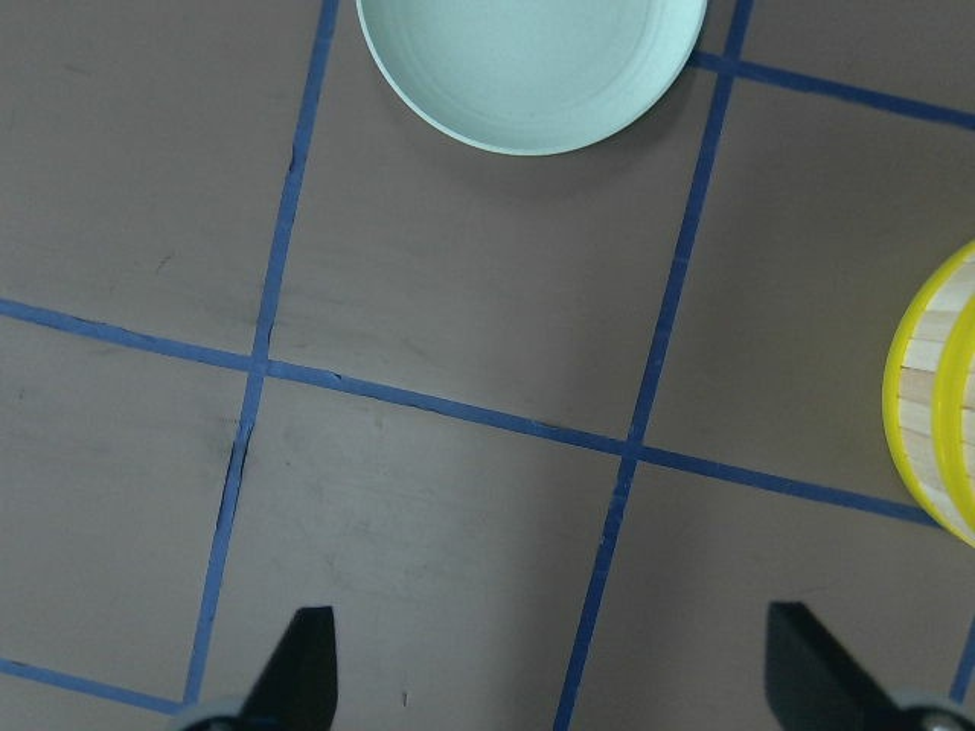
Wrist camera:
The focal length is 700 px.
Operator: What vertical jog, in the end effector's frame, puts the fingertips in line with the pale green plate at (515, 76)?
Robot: up: 20 cm
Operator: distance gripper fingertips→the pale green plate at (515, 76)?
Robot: approx. 35 cm
